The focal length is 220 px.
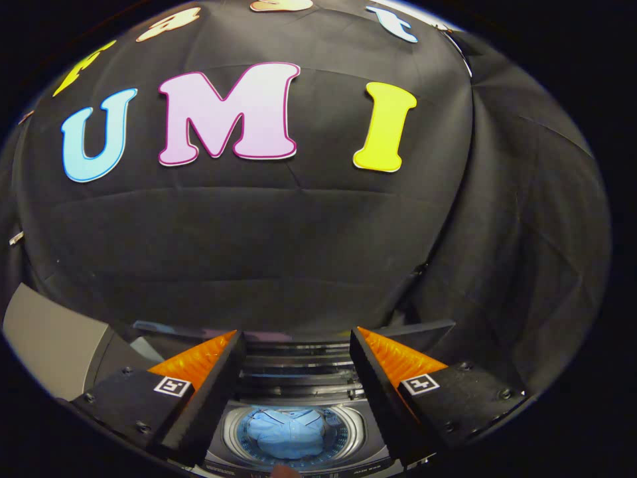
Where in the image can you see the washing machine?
(295,382)

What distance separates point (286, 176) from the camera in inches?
19.88

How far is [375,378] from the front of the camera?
86 mm

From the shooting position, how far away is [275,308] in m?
0.729

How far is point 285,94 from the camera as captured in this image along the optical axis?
15.30 inches

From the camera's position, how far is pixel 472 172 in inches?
21.14

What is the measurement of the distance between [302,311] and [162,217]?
601 millimetres

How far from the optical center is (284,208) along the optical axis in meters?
0.549

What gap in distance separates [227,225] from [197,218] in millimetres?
86

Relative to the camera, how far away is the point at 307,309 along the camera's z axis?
763mm

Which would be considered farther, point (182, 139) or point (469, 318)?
point (469, 318)

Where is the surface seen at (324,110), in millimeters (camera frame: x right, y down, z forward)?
(21, -347, 427)

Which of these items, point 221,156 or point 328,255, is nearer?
point 221,156

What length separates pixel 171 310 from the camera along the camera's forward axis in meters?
0.644

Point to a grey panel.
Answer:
(49, 342)

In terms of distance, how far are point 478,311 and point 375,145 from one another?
0.659 metres

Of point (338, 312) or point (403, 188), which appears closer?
point (403, 188)

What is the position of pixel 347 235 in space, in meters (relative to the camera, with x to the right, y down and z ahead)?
(0.084, -0.013, 0.626)

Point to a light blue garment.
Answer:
[290,431]

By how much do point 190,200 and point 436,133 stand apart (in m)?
0.718
